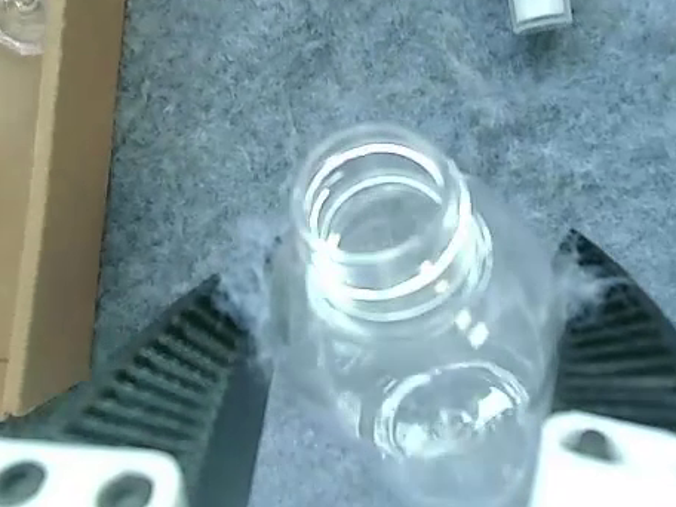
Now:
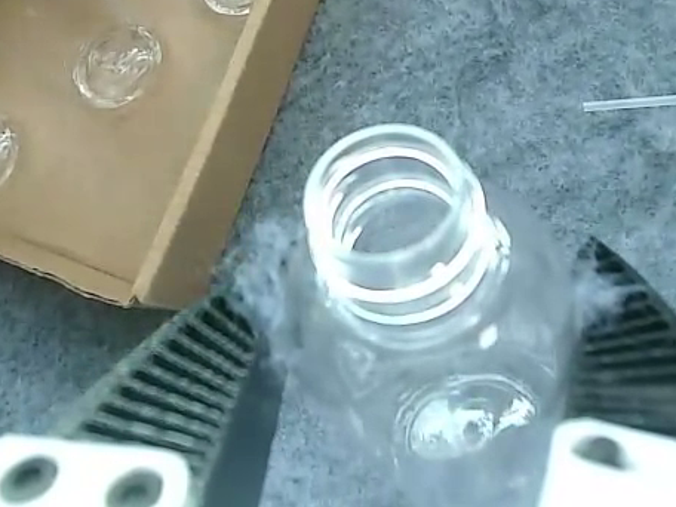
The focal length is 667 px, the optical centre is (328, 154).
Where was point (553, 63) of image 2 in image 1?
[375, 46]
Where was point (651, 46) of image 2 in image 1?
[466, 10]
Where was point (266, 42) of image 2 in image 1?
[68, 106]
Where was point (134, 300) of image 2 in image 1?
[7, 415]
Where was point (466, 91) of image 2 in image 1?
[296, 92]
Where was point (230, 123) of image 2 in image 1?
[54, 206]
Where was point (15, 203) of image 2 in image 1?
out of view
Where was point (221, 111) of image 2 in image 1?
[38, 202]
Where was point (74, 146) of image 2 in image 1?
out of view
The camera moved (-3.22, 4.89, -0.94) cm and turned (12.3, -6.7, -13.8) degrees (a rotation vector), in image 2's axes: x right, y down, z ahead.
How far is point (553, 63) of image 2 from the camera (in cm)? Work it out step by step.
Match in image 1: (375, 46)
Lens distortion: small
Without the rotation = (375, 46) rotated by (-12.3, 6.7, 13.8) degrees = (461, 212)
Disparity in y = 212 - 63 = 149 px
Pixels from centre = 212 - 154 = 58 px
Depth = (focal length * move down - pixels from centre * move ahead) / disparity = (667 * 4.89 - 58 * (-0.94)) / 149 = (3261.63 - (-54.52)) / 149 = 3316.15 / 149 = 22.3 cm
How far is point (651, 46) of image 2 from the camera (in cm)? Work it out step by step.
Match in image 1: (466, 10)
Lens distortion: small
Without the rotation = (466, 10) rotated by (-12.3, 6.7, 13.8) degrees = (560, 199)
Disparity in y = 199 - 46 = 153 px
Pixels from centre = 199 - 154 = 45 px
Depth = (focal length * move down - pixels from centre * move ahead) / disparity = (667 * 4.89 - 45 * (-0.94)) / 153 = (3261.63 - (-42.3)) / 153 = 3303.93 / 153 = 21.6 cm
